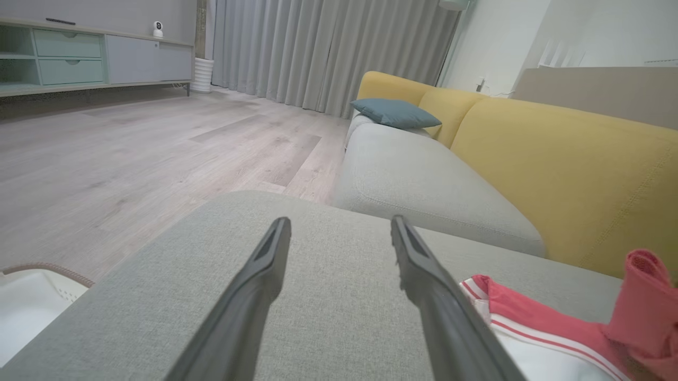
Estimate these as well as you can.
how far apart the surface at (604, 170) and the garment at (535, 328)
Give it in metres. 0.61
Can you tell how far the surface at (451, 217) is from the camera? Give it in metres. 0.64
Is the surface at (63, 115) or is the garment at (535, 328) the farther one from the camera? surface at (63, 115)
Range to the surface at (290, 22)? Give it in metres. 3.25
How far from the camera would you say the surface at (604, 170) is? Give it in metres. 0.60
